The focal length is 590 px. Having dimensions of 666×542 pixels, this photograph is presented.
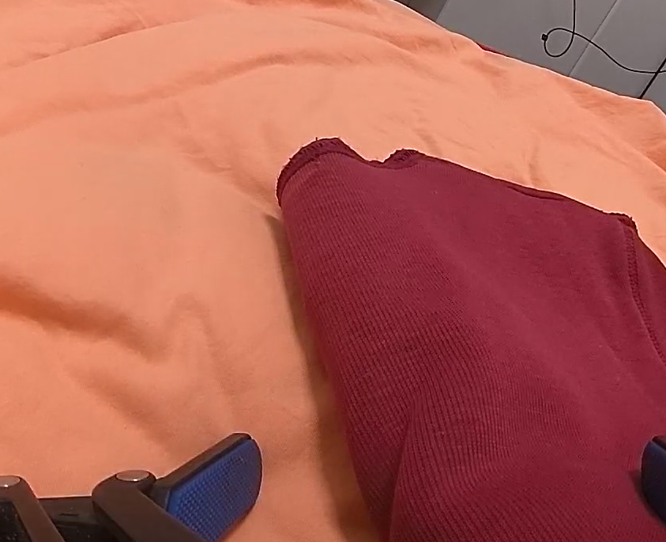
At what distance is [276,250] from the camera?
21.3 cm

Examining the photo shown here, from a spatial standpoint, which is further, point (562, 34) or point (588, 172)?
point (562, 34)

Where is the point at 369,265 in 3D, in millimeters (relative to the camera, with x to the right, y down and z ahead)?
(11, -2, 177)

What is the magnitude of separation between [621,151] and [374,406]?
0.439 m

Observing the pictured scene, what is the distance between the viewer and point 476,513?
10.8cm

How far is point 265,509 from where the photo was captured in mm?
138

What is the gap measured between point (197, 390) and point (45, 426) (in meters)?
0.044

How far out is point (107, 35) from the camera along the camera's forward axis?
28.6 cm

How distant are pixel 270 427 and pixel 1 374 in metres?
0.075

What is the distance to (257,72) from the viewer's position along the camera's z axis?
30.0cm

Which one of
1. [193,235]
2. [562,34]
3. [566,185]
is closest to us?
[193,235]

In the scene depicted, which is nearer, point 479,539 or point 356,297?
point 479,539

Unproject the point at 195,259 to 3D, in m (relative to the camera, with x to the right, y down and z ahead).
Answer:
(-0.046, -0.004, 0.192)

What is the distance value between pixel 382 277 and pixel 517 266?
0.067m

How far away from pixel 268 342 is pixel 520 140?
27.4cm

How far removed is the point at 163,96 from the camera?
257mm

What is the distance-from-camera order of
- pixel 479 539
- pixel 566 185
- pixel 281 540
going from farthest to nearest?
pixel 566 185, pixel 281 540, pixel 479 539

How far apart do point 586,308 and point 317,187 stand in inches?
4.38

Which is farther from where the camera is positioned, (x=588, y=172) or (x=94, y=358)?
(x=588, y=172)

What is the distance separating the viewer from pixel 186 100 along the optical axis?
0.259 metres

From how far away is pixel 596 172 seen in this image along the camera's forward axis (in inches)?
15.96

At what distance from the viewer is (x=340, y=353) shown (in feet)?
0.534

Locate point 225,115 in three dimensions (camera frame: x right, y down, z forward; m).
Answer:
(-0.051, -0.070, 0.261)
